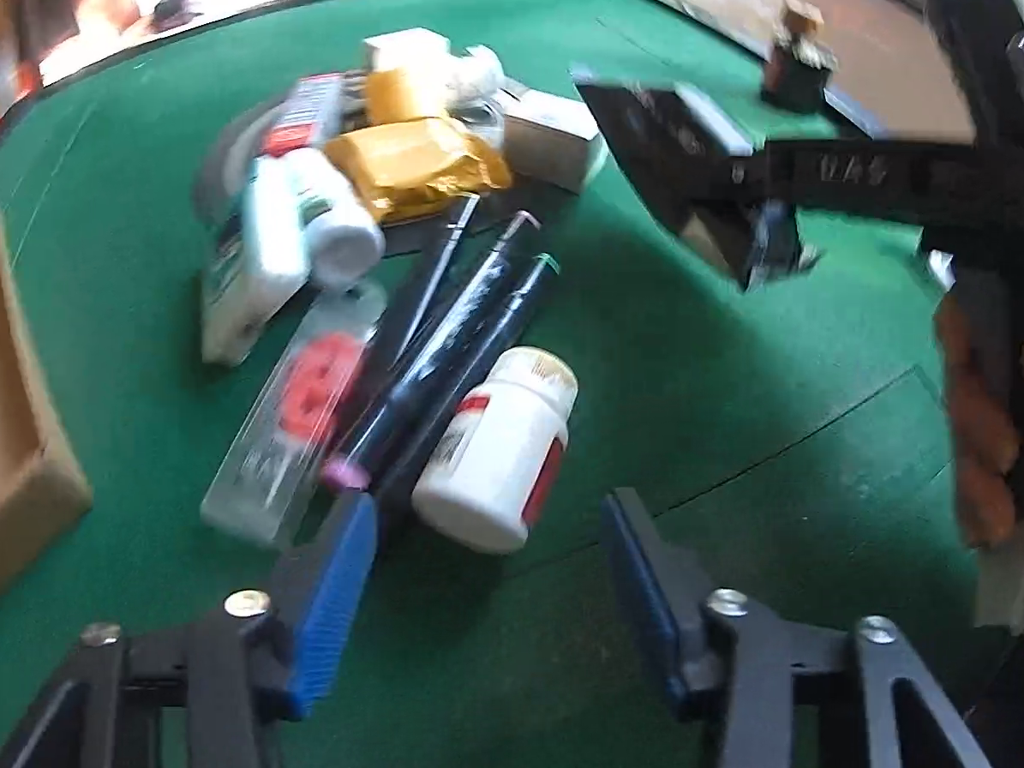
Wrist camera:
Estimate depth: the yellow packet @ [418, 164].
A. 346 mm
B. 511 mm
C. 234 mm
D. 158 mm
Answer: C.
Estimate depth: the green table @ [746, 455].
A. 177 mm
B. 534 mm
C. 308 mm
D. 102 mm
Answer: A.
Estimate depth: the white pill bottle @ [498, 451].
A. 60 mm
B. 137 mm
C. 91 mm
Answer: B.
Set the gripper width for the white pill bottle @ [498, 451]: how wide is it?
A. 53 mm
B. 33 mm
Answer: B.
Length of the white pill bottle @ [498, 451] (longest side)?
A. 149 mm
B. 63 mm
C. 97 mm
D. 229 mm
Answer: B.
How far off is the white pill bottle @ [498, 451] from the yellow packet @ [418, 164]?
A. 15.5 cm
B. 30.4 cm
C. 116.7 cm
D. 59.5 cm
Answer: A.
